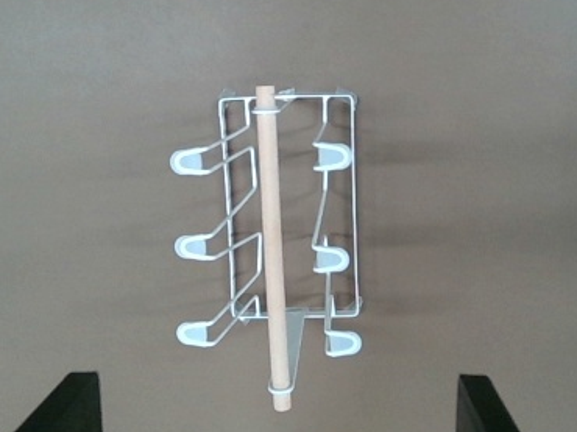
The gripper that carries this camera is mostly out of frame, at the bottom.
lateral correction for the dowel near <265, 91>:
left
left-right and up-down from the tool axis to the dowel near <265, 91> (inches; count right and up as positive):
-1.0, 4.1
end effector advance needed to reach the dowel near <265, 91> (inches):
10.7
